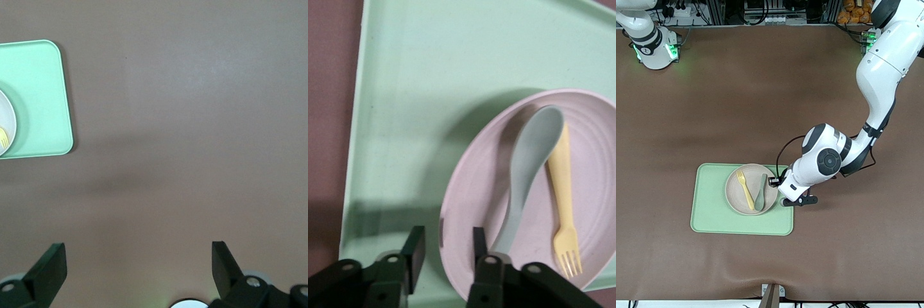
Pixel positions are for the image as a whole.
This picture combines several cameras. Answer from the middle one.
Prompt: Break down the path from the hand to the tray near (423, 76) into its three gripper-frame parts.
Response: 16 millimeters left, 115 millimeters up and 9 millimeters forward

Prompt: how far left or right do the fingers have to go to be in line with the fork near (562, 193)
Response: 98 millimeters right

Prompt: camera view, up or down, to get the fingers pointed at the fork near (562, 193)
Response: up

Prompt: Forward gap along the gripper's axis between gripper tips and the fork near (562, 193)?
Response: 59 millimeters

